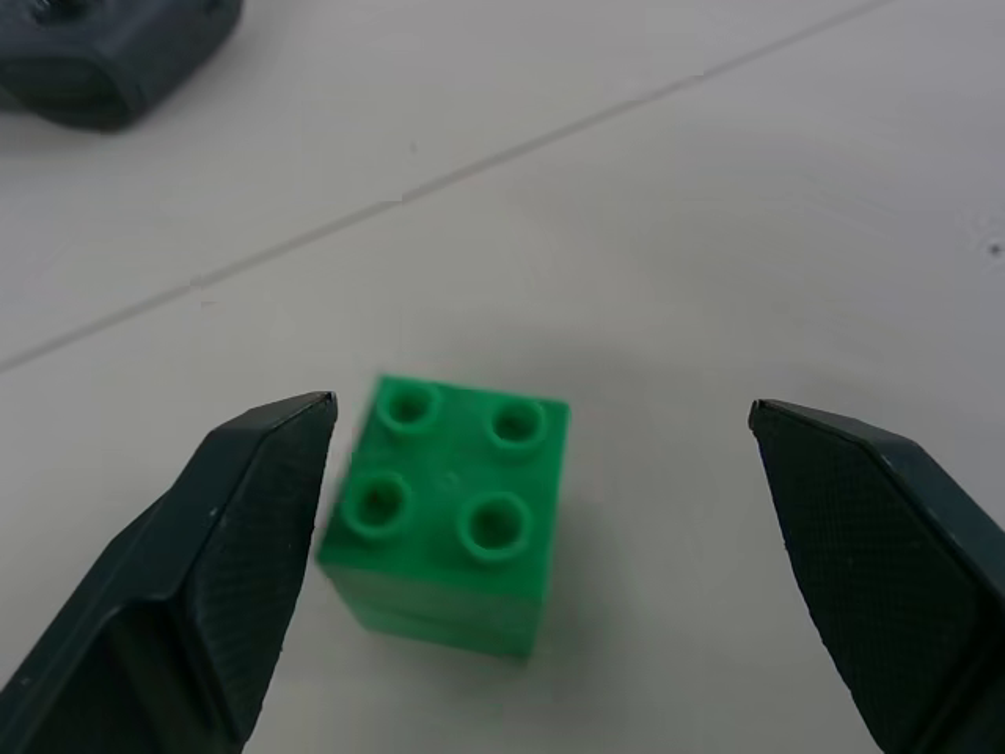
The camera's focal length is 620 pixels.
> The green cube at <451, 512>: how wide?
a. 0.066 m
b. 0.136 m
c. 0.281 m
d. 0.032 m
d.
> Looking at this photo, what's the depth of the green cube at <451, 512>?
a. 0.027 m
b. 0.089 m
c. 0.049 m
b.
